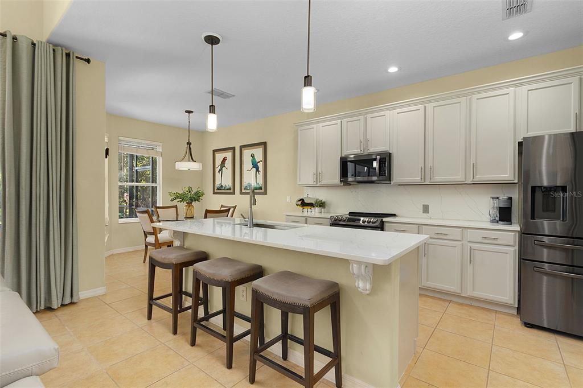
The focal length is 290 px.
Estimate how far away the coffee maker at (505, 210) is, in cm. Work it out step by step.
Edges: (505, 196), (505, 224)
True size ≈ 30.8 cm
Size in pixels = 224 - 196 = 28 px
Distance from the camera = focal length · true size / size in pixels = 290 · 30.8 / 28 = 319.0 cm
